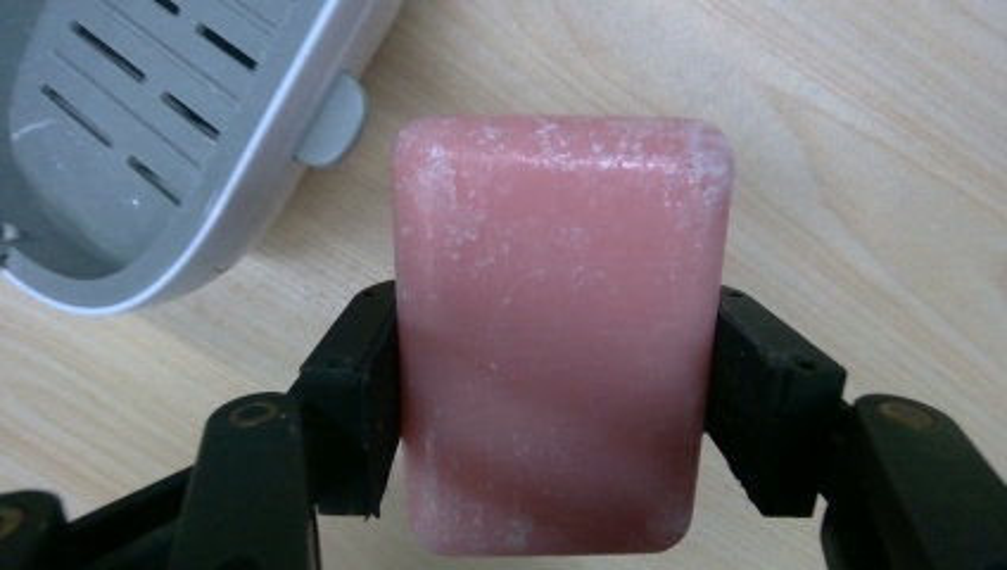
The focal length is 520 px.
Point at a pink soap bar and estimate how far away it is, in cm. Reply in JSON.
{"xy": [561, 212], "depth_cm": 7.5}
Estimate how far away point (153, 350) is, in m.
0.160
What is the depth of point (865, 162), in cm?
14.5
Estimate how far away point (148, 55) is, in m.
0.113
